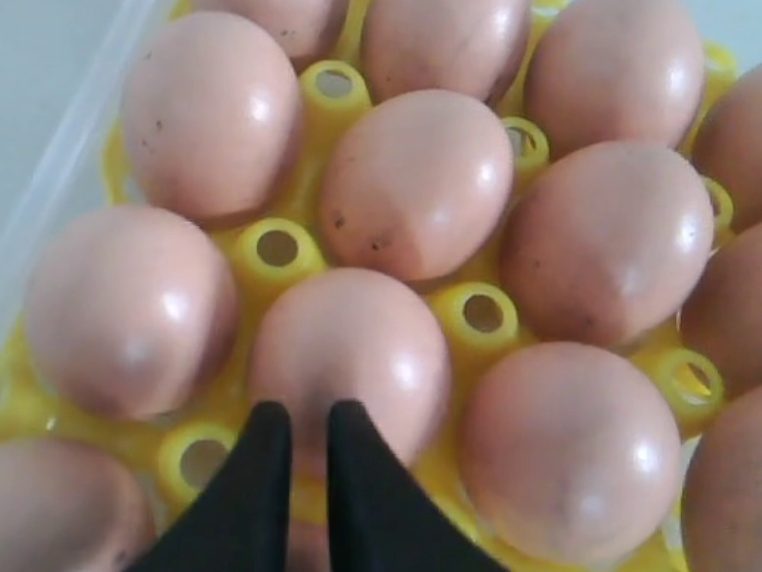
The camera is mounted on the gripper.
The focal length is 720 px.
Q: whats the distance gripper tips -> the brown egg located at 24,531
A: The Euclidean distance from the gripper fingertips to the brown egg located at 24,531 is 2.0 inches.
